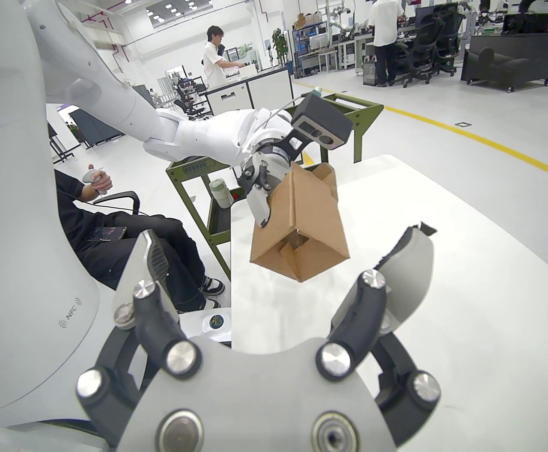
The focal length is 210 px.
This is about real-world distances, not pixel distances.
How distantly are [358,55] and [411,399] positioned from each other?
228.24 inches

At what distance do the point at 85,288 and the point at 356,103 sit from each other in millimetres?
935

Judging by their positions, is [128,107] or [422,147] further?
[422,147]

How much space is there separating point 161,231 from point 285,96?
4.709 feet

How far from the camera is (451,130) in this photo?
192.9 centimetres

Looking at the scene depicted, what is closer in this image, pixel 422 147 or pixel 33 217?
pixel 33 217

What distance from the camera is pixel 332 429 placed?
44mm

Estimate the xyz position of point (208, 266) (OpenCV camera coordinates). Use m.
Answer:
(-0.355, 0.307, 1.306)

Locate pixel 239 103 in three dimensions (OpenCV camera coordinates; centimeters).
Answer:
(-19.6, -91.2, 162.6)

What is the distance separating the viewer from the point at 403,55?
323.4 centimetres

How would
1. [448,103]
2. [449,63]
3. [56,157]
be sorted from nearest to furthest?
1. [448,103]
2. [449,63]
3. [56,157]

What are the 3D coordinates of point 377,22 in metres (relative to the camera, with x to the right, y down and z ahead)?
(1.780, -3.060, 2.930)

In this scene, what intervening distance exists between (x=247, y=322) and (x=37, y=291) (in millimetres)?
324

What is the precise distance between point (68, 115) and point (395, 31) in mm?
6022

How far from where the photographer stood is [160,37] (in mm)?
5015

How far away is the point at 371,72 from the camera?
354.3 cm

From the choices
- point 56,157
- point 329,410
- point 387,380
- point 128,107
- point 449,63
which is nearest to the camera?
point 329,410

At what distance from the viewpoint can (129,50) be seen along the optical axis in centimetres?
503.4

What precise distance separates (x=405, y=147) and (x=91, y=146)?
564.4 cm

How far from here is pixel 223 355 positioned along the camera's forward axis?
0.062 meters

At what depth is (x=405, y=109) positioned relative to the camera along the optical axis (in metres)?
2.560

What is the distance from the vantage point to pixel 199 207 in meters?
1.881

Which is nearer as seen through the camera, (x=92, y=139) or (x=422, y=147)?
(x=422, y=147)
